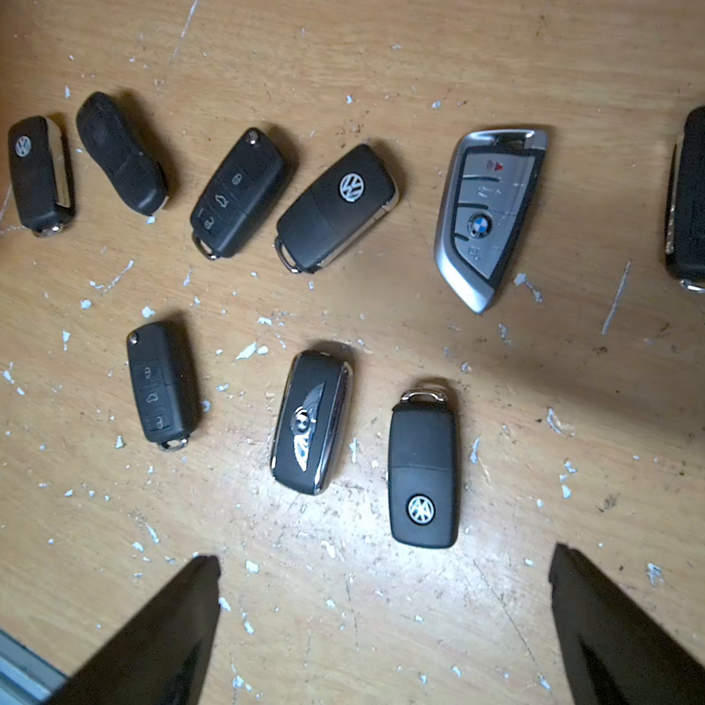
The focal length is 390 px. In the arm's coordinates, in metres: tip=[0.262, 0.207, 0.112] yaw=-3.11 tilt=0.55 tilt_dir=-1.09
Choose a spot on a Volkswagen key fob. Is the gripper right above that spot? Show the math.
Volkswagen key fob: at (422, 476)
Going straight down, the gripper lands at: (426, 474)
Error right in the image ≈ -0.002 m
Error up in the image ≈ -0.002 m
Image right, in the arm's axes = (cos(yaw), sin(yaw)) = (cos(-3.11), sin(-3.11)) = (-1.000, -0.032)
Image up, in the arm's axes = (-sin(yaw), cos(yaw)) = (0.032, -1.000)
Move = error right × image right + error up × image up = -0.002 × (-1.000, -0.032) + (-0.002) × (0.032, -1.000) = (0.002, 0.002) m
Goal = tip + move = (0.262, 0.207) + (0.002, 0.002) = (0.264, 0.209) m
Length of the move = √(0.002² + 0.002²) = 0.003 m
Lined up (within 0.02 m)? 0.003 < 0.02, so yes
